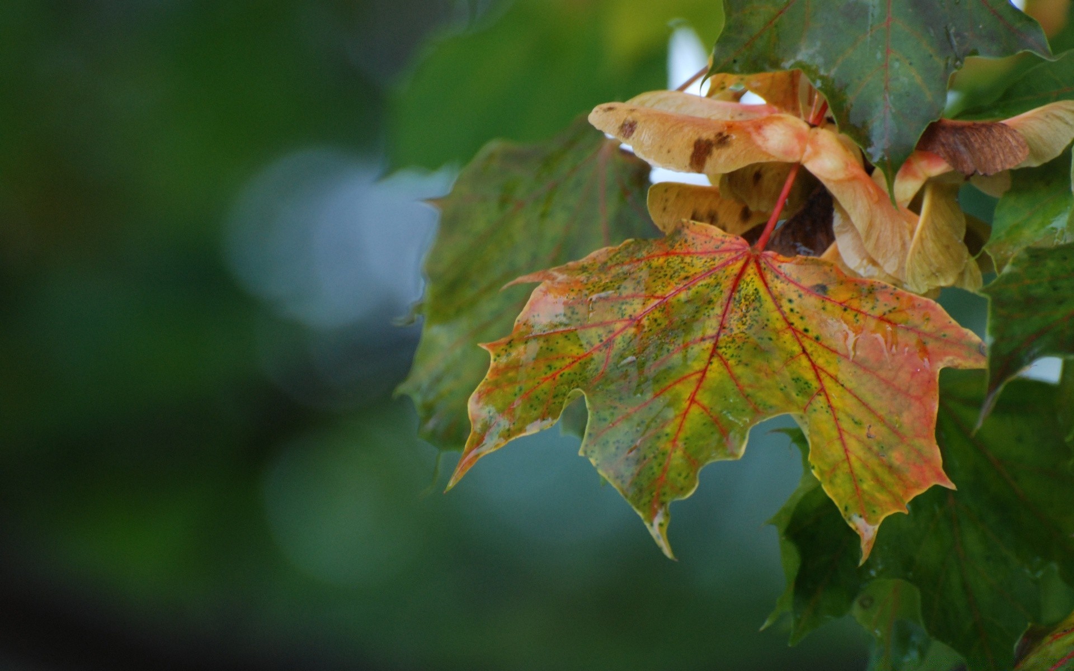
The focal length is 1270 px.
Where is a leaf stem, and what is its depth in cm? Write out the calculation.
Pixel: (787, 187)
Endpoints: (758, 250), (825, 102)
Apparent span = √((825 − 758)² + (250 − 102)²) = 162 px
Actual span ≈ 3.3 cm
Distance from the camera = focal length × actual span / apparent span = 1270 × 3.3 / 162 = 25.9 cm
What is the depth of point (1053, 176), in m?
0.242
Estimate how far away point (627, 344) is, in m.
0.250
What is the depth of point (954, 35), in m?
0.244
